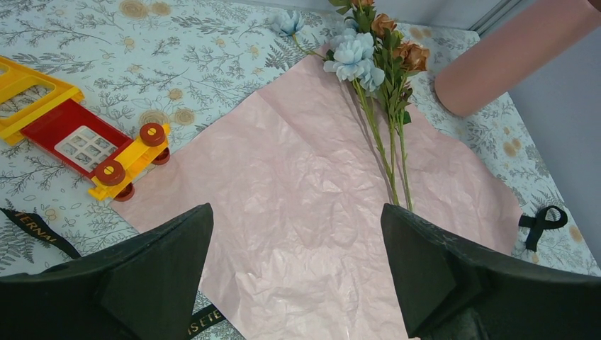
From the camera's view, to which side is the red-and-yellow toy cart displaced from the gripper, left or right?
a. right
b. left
b
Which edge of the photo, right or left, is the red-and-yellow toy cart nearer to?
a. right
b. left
b
